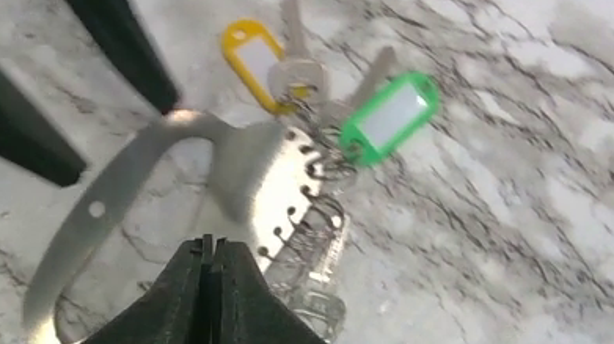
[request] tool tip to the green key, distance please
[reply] 14.2 cm
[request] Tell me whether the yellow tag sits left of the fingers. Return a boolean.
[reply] false
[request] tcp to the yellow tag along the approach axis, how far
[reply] 13.6 cm
